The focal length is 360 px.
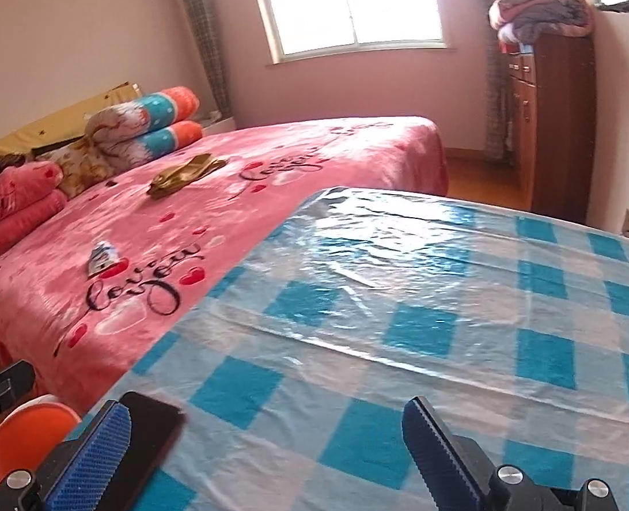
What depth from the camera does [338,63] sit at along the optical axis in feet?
8.28

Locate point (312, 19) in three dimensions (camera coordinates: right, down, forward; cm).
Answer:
(5.1, -197.5, 248.3)

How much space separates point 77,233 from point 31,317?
56.1 cm

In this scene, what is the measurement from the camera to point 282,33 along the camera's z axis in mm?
2638

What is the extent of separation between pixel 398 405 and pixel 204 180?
43.38 inches

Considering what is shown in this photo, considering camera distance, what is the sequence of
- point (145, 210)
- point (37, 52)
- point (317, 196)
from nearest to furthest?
point (317, 196), point (145, 210), point (37, 52)

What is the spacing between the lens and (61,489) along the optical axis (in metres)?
0.05

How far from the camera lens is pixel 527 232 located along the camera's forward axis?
1.290ft

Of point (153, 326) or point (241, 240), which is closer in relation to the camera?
point (153, 326)

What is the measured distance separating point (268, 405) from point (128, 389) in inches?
4.94

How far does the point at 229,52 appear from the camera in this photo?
2763 millimetres

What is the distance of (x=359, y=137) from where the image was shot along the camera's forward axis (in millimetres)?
1323

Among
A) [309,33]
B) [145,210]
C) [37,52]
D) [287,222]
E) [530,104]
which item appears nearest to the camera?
[287,222]

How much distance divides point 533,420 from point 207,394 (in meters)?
0.24

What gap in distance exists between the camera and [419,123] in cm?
151.5

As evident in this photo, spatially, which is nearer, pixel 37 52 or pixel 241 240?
pixel 241 240

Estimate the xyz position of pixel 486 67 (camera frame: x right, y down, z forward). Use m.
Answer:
(1.248, -1.367, 2.065)

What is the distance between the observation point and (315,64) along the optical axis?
8.506ft

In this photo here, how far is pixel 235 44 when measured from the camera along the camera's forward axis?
269.6cm

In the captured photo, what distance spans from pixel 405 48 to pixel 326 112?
2.818ft

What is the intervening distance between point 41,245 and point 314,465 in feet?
4.70

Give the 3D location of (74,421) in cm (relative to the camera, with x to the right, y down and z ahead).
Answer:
(-28.9, 19.5, 32.2)
